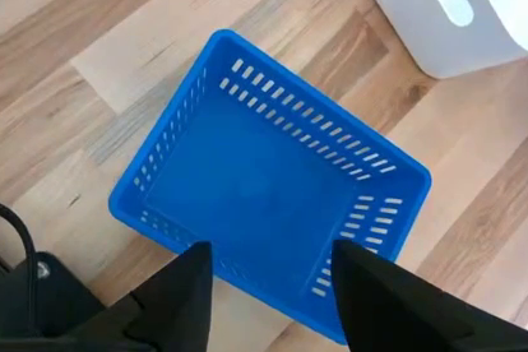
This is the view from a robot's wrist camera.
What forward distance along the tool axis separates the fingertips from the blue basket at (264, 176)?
0.166 m

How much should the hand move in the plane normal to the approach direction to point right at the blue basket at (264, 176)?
0.010 m right; 0.032 m down

